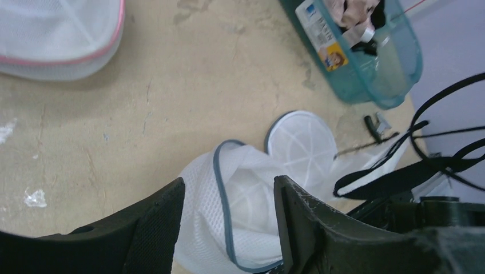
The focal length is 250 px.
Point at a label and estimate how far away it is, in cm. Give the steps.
Location: (318, 32)
Edge pixels: (310, 40), (330, 29)
Apparent size = sqrt((330 - 310)**2 + (40 - 29)**2) = 23 px
Actual size ~ 4.1 cm
Distance from the camera = focal length * actual size / apparent size = 250 * 4.1 / 23 = 44.6 cm
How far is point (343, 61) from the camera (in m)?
0.412
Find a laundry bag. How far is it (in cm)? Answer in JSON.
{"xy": [61, 33], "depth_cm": 19.0}
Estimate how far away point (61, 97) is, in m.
0.260
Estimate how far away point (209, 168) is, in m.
0.233
